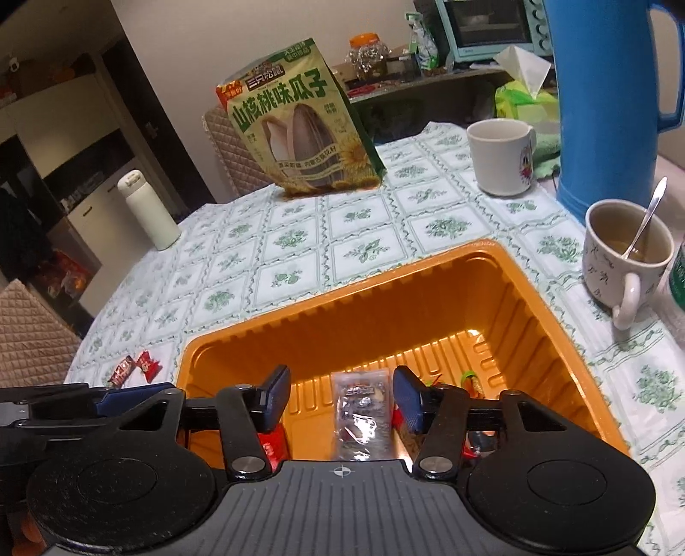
| viewer distance to the orange tray at <343, 295> (inches) | 9 |
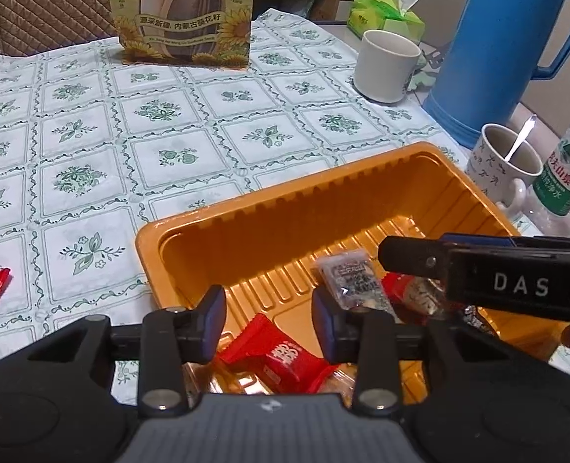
| viewer distance to the spoon at <520, 139> (inches) | 15 |
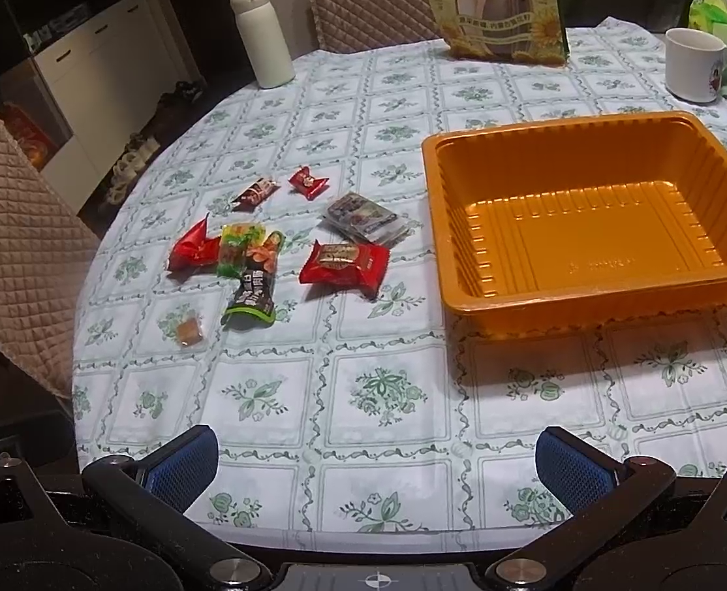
| viewer distance to the point at <143, 102> (inches) | 103 |
